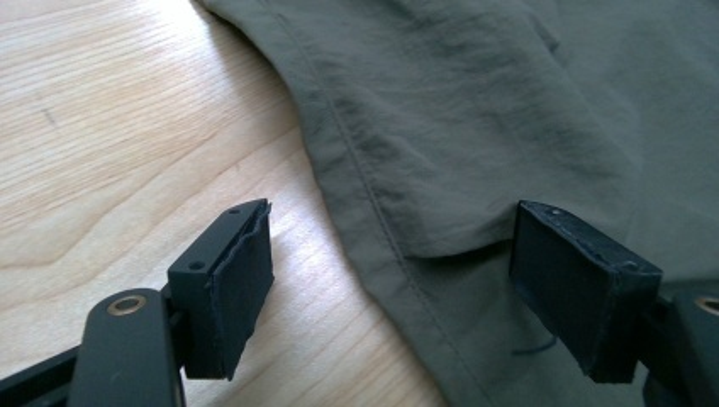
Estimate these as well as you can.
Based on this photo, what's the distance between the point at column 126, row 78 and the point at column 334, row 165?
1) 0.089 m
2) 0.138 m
1
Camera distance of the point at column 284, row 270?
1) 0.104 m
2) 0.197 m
1
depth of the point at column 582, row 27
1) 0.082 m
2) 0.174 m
2
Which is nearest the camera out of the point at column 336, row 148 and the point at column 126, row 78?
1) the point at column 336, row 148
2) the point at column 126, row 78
1
